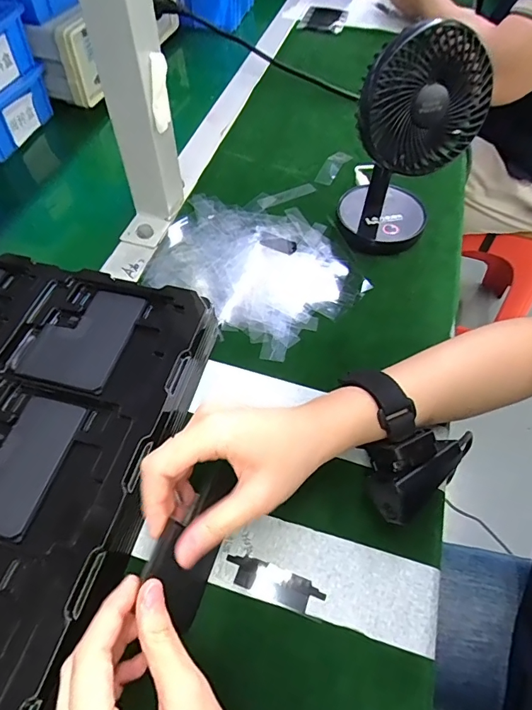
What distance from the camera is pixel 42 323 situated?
0.354 m

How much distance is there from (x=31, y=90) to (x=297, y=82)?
37.6 centimetres

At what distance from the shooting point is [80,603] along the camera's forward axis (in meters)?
0.245

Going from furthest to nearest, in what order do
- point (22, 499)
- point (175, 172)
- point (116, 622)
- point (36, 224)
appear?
point (36, 224)
point (175, 172)
point (22, 499)
point (116, 622)

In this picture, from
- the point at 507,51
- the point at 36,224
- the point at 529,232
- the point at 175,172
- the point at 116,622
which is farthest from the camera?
the point at 529,232

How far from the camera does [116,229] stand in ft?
2.620

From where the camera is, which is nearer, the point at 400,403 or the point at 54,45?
the point at 400,403

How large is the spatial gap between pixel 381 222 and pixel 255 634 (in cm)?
38.8

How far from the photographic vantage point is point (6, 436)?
0.987ft

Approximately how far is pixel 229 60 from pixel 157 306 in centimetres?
66.1

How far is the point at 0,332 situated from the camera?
34.6 centimetres

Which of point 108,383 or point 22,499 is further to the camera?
point 108,383

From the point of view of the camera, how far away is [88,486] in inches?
11.17

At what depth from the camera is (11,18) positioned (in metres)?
0.502

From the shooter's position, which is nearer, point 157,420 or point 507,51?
point 157,420

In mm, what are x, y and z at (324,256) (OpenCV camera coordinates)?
(61, -102, 462)

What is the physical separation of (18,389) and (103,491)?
10.4 cm

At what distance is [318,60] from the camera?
860 millimetres

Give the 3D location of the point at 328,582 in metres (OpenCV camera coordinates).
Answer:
(0.041, 0.149, 0.291)

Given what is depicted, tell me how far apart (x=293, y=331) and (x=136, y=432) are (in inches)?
6.83

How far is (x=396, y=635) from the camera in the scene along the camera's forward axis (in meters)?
0.276

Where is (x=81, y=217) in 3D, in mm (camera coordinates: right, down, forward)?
(-307, -230, 739)

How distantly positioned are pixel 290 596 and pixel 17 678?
154 mm
